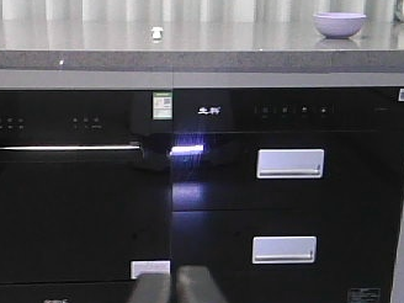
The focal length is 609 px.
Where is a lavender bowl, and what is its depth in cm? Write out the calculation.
Location: (339, 25)
Edge pixels: (316, 26), (362, 26)
Apparent span = 362 - 316 = 46 px
Physical span ~ 11.4 cm
Depth = focal length * physical span / apparent span = 609 * 11.4 / 46 = 150.9 cm
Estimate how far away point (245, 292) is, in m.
1.60
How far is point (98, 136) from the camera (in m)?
1.43
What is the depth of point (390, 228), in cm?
155.7
